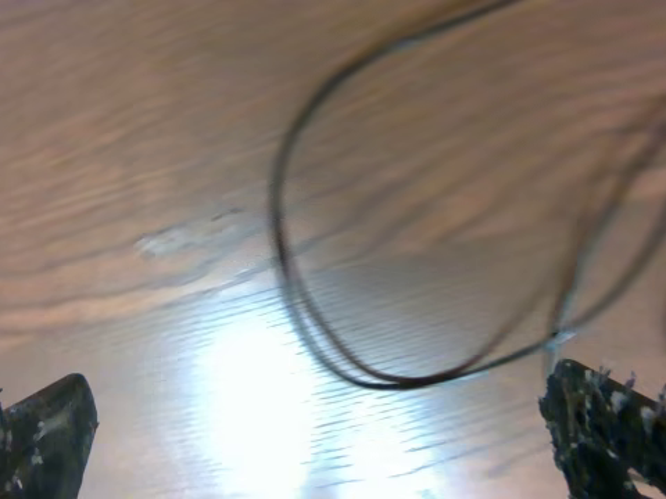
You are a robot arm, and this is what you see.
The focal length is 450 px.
Based on this photo, what's the distance between pixel (283, 254) and pixel (317, 112)?
[a] 165 mm
[b] 90 mm

b

Estimate depth: pixel (232, 100).
[a] 46 mm
[b] 264 mm
[c] 82 mm
[d] 147 mm

b

At what distance from the camera does pixel (317, 112) appear?
[a] 556 mm
[b] 1164 mm
[c] 127 mm
[d] 266 mm

d

In this image, is pixel (283, 254) over 600 mm away from the camera?
[a] Yes
[b] No

b

how far pixel (583, 78) from pixel (232, 100)
[a] 103 mm
[b] 200 mm

b

